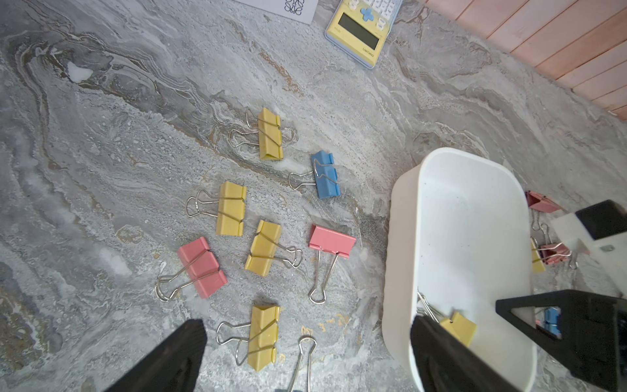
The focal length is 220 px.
Prompt: How much further along its pointing direction must the tool tip go to reach the level of the white storage box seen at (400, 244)? Tell me briefly.
Response: 13.1 cm.

Prompt: How much further along its pointing direction must the tool tip go to reach the level of the yellow calculator? Tell me briefly.
Response: 30.0 cm.

Prompt: Does the yellow calculator appear on the left or right relative to the tool tip? Tell me briefly.
Response: Right!

